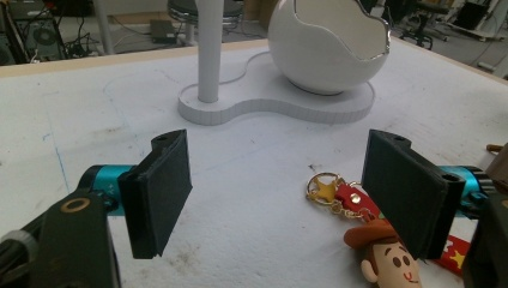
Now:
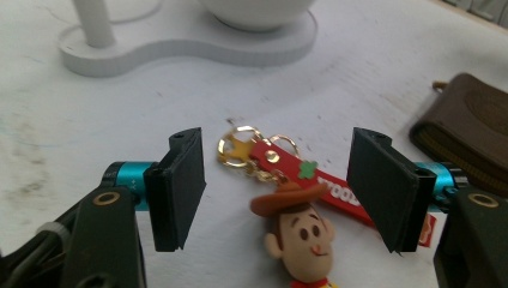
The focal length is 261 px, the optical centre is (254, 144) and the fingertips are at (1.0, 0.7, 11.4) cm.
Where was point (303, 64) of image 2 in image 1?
[365, 123]
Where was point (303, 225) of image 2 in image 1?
[395, 254]
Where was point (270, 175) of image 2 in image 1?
[355, 213]
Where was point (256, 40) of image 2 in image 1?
[325, 101]
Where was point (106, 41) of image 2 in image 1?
[214, 97]
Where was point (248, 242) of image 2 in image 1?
[341, 268]
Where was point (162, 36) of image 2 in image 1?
[251, 96]
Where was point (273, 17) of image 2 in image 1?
[337, 83]
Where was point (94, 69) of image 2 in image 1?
[204, 118]
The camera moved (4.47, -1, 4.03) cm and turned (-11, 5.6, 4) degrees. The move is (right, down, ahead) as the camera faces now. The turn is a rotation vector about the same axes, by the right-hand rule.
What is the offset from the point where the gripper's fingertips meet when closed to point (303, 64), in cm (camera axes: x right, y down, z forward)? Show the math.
In image 1: (365, 123)
Lens distortion: small
Without the rotation = (365, 123) rotated by (11, -5.6, -4) degrees = (336, 66)
Shift in x = 336 - 303 = 33 px
Pixels from centre = 336 - 254 = 82 px
Depth = (focal length * move right - pixels from centre * move ahead) / shift = (261 * 4.47 - 82 * 4.03) / 33 = (1166.67 - 330.46) / 33 = 836.21 / 33 = 25.3 cm
Right of the camera = (x - centre x) * depth / focal length = (303 - 254) * 25.3 / 261 = 4.7 cm
Down from the camera = (y - centre y) * depth / focal length = (64 - 144) * 25.3 / 261 = -7.8 cm
From the fingertips = (right, down, depth) - fingertips = (4.7, -7.8, 25.3) - (1.0, 0.7, 11.4) = (3.7, -8.5, 13.9) cm
If I closed now, would that point be between the fingertips? no
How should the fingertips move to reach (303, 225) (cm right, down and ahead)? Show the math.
In image 1: (395, 254)
Lens distortion: small
Without the rotation = (395, 254) rotated by (11, -5.6, -4) degrees = (362, 187)
Shift in x = 362 - 303 = 59 px
Pixels from centre = 362 - 254 = 108 px
Depth = (focal length * move right - pixels from centre * move ahead) / shift = (261 * 4.47 - 108 * 4.03) / 59 = (1166.67 - 435.24) / 59 = 731.43 / 59 = 12.4 cm
Right of the camera = (x - centre x) * depth / focal length = (303 - 254) * 12.4 / 261 = 2.3 cm
Down from the camera = (y - centre y) * depth / focal length = (225 - 144) * 12.4 / 261 = 3.8 cm
From the fingertips = (right, down, depth) - fingertips = (2.3, 3.8, 12.4) - (1.0, 0.7, 11.4) = (1.3, 3.1, 1.0) cm
If I closed now, would that point be between the fingertips? no
